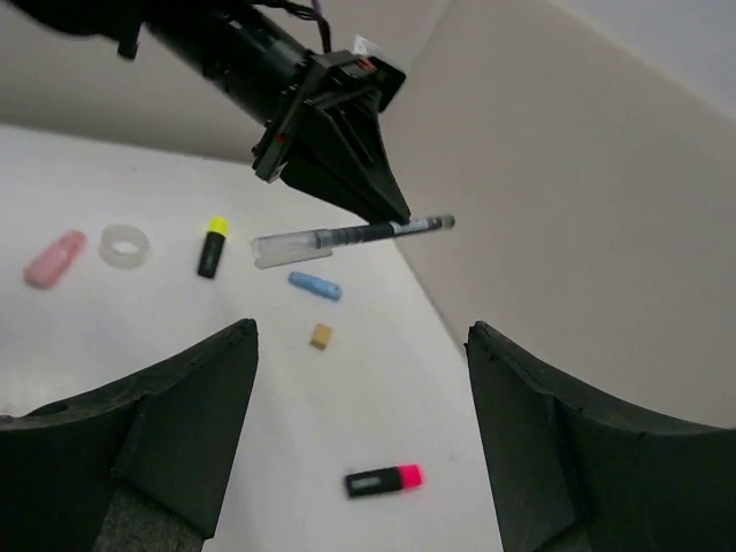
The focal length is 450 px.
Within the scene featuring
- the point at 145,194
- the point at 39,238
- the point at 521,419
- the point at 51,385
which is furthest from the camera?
the point at 145,194

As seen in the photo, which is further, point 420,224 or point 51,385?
point 51,385

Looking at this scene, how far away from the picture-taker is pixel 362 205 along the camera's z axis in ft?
0.871

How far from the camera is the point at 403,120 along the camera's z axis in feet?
2.883

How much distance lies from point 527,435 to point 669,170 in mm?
578

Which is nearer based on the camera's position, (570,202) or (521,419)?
(521,419)

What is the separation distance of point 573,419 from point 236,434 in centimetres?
9.5

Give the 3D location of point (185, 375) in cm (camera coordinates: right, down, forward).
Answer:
(-4.1, 2.2, 9.7)

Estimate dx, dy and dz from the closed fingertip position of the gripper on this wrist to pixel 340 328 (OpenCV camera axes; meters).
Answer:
(-0.049, 0.062, 0.514)

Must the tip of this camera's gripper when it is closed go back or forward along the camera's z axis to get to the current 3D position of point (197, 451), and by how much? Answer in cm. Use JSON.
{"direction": "back", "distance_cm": 4.7}

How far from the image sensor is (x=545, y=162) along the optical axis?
2.169 ft

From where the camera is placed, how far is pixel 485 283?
0.747m

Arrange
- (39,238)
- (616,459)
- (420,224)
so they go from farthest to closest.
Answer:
(39,238) → (420,224) → (616,459)

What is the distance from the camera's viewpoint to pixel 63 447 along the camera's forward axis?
0.196 ft

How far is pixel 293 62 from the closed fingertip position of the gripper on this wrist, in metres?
0.197

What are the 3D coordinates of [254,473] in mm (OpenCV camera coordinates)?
(-127, 206, 462)

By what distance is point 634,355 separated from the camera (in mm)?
578

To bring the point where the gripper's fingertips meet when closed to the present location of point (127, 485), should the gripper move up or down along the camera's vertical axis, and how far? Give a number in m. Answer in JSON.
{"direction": "down", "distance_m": 0.017}

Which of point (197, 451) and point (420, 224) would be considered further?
point (420, 224)

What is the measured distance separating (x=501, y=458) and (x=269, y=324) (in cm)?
51.8

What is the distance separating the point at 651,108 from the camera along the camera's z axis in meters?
0.555

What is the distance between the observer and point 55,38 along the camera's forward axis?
0.561 meters

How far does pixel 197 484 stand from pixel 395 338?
0.616 meters

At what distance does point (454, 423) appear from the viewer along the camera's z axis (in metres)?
0.664

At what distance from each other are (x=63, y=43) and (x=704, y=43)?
79.6cm

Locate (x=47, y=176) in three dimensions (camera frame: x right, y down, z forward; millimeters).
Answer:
(-412, -120, 556)

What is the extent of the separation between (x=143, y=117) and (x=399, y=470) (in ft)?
2.081
